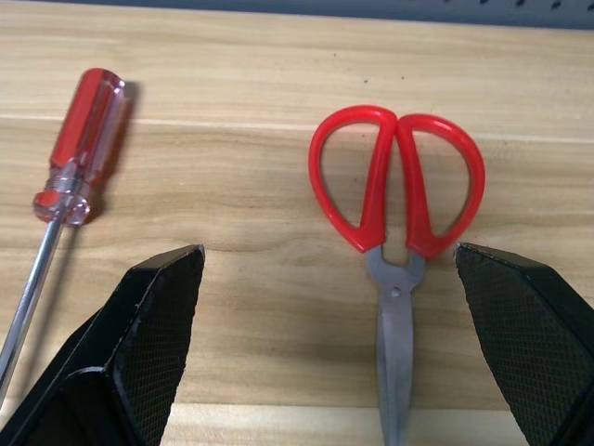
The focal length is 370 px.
Input: Is the screwdriver seen at (78, 149) more than 7 cm from where the picture was taken? Answer yes or no.
Output: Yes.
Input: The screwdriver seen at (78, 149) and the red-handled scissors seen at (399, 232): distance? In cm, please. Leave out the unit.
Output: 16.0
Input: Need the farther of the red-handled scissors seen at (399, 232) and the point at (522, 419) from the camera.
Output: red-handled scissors seen at (399, 232)
Input: The point at (147, 419) and the point at (289, 89): distance? In cm, please. Leave out the unit.
Output: 19.3
Input: Depth estimate for the point at (289, 89), please. In cm, please. Leave out the unit.
Output: 21.8
Input: More than 10 cm between the camera and the point at (147, 419)? Answer yes or no.
Output: No.
Input: dist the point at (504, 233) to the point at (496, 192)? In cm, please. Leave out the unit.
Output: 2.4
